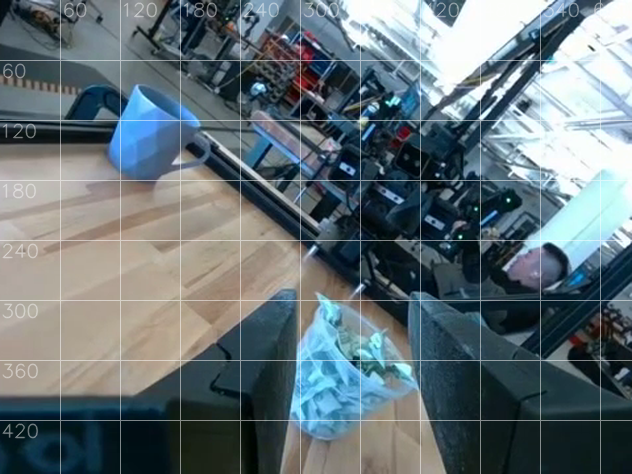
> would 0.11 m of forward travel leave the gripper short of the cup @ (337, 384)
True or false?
true
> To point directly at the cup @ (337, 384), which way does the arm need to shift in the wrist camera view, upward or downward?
Move down in the image.
